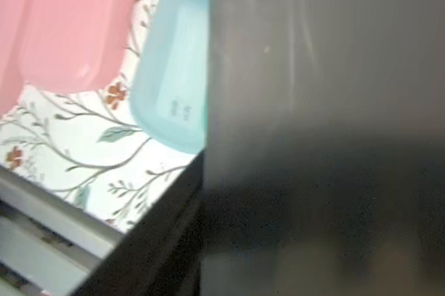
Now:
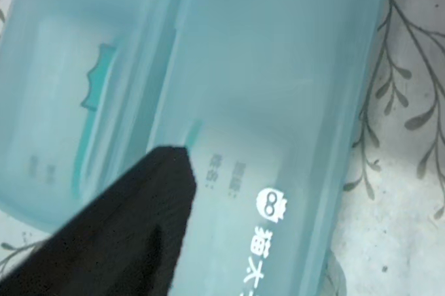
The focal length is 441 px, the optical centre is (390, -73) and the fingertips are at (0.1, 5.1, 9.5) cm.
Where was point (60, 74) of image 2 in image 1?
[194, 44]
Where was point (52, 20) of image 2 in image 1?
[188, 7]
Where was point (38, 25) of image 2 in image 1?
[178, 11]
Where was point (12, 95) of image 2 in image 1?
[160, 60]
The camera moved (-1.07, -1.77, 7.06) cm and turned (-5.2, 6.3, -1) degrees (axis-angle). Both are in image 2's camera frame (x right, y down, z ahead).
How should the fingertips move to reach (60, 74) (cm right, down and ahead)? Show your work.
Match in image 1: (194, 44)
Lens distortion: small
Corrected for the turn = (194, 44) rotated by (5.2, -6.3, 1) degrees = (136, 3)
Parallax in x = 136 - 60 = 76 px
Pixels from centre = 136 - 390 = -254 px
Depth = (focal length × move right - pixels from centre × move ahead) / parallax = (441 × (-1.07) - (-254) × 7.06) / 76 = (-471.87 - (-1793.24)) / 76 = 1321.37 / 76 = 17.4 cm
Right of the camera ≈ -13.1 cm
Down from the camera ≈ 5.4 cm
Offset = (right, down, depth) - fingertips = (-13.1, 5.4, 17.4) - (0.1, 5.1, 9.5) = (-13.2, 0.3, 7.9) cm
Between the fingers? no
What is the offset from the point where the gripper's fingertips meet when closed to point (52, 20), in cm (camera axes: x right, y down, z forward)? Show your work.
Match in image 1: (188, 7)
Lens distortion: small
Corrected for the turn = (188, 7) rotated by (5.2, -6.3, 1) degrees = (128, -34)
Parallax in x = 128 - 52 = 76 px
Pixels from centre = 128 - 390 = -262 px
Depth = (focal length × move right - pixels from centre × move ahead) / parallax = (441 × (-1.07) - (-262) × 7.06) / 76 = (-471.87 - (-1849.72)) / 76 = 1377.85 / 76 = 18.1 cm
Right of the camera ≈ -13.9 cm
Down from the camera ≈ 3.6 cm
Offset = (right, down, depth) - fingertips = (-13.9, 3.6, 18.1) - (0.1, 5.1, 9.5) = (-14.0, -1.5, 8.6) cm
Between the fingers? no
